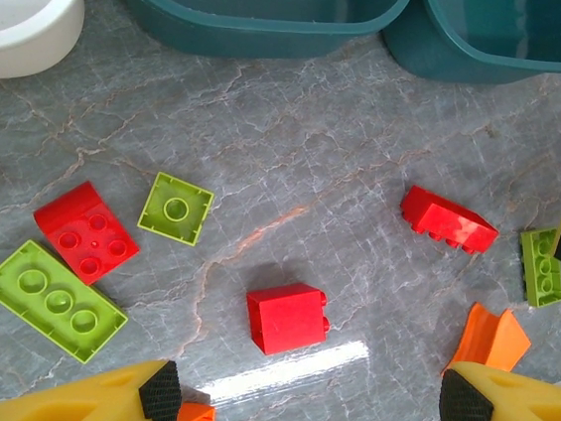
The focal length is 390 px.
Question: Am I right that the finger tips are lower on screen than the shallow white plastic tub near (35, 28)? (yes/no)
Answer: Yes

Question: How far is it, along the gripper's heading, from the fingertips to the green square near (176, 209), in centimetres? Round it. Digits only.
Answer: 13

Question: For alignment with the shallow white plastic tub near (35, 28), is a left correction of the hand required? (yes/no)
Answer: Yes

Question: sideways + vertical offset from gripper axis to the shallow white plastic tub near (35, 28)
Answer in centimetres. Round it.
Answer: 11 left / 8 up

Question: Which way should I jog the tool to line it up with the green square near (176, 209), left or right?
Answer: left

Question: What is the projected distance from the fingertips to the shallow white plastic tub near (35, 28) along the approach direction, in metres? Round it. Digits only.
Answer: 0.10

